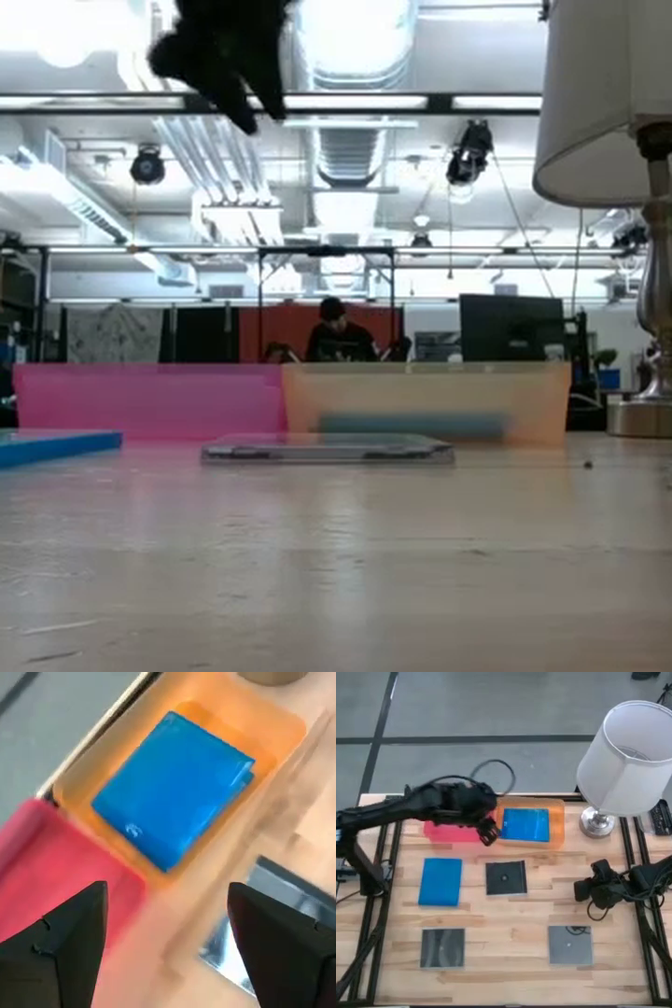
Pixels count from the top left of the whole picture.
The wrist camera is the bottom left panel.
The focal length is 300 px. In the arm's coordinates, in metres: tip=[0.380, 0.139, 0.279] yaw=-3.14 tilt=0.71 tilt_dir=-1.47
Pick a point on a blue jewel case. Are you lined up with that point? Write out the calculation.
Blue jewel case: pixel (173, 788)
Going straight down, the gripper lands at: (171, 936)
Gap right in the picture: about 0.007 m
Gap up in the picture: about 0.178 m
Picture right, in the arm's axes = (cos(yaw), sin(yaw)) = (cos(-3.14), sin(-3.14)) = (-1.000, -0.002)
Picture up, in the arm's axes = (-sin(yaw), cos(yaw)) = (0.002, -1.000)
Move = gap right * picture right + gap up * picture up = 0.007 * (-1.000, -0.002) + 0.178 * (0.002, -1.000) = (-0.007, -0.178) m
Goal = tip + move = (0.380, 0.139) + (-0.007, -0.178) = (0.373, -0.039) m
Length of the move = sqrt((-0.007)^2 + (-0.178)^2) = 0.178 m
Lined up (within 0.02 m)? 0.178 >= 0.02, so no
